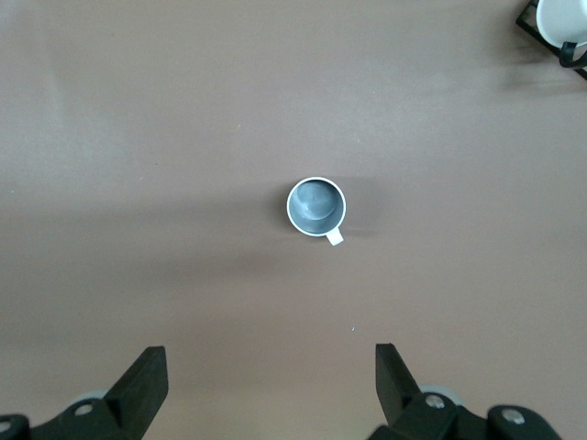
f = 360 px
As for point 557,38 and point 227,291, the farther away is point 227,291.
Along the camera's viewing axis, the beige mug near 317,206 is 581 millimetres out.
In the comparison between point 385,374 and point 491,304, the closer to the camera is point 385,374.
As the crow flies, the beige mug near 317,206 to point 92,208 is 383 millimetres.
From where the picture was taken, point 557,340 is about 611 millimetres away.
The distance from point 385,374 to point 557,38 is 545 millimetres.
Looking through the camera, point 92,208 is about 600 millimetres away.
The camera depth at point 277,94 is 555 millimetres.
